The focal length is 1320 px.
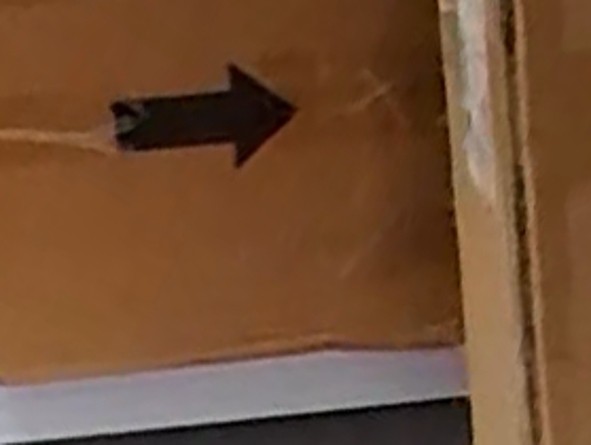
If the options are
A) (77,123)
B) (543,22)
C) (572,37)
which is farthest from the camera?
(77,123)

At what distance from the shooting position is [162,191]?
0.794 metres

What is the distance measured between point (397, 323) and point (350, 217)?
74mm

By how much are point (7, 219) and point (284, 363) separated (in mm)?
200

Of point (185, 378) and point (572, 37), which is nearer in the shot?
point (572, 37)

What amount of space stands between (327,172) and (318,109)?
4.5cm

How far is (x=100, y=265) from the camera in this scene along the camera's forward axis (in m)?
0.816

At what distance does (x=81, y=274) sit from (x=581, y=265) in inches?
14.12

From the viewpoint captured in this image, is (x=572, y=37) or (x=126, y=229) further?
(x=126, y=229)

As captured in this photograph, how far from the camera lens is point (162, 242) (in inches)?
31.87

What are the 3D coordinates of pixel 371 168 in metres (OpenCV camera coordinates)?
(0.045, -0.032, 0.800)

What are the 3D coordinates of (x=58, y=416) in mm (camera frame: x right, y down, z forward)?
(-155, 127, 858)

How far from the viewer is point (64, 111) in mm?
728

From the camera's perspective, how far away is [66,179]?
784mm

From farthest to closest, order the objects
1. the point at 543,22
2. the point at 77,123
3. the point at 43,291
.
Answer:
the point at 43,291, the point at 77,123, the point at 543,22

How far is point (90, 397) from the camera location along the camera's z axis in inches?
33.61

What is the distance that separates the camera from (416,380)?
85.2 centimetres

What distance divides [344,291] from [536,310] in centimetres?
28.8

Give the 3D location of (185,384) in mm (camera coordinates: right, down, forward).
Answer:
(-72, 106, 860)

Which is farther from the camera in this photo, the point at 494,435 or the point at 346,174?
the point at 494,435

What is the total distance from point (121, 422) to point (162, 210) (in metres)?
0.166

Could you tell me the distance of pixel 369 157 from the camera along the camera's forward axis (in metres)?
0.796

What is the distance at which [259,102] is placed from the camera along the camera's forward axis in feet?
2.587
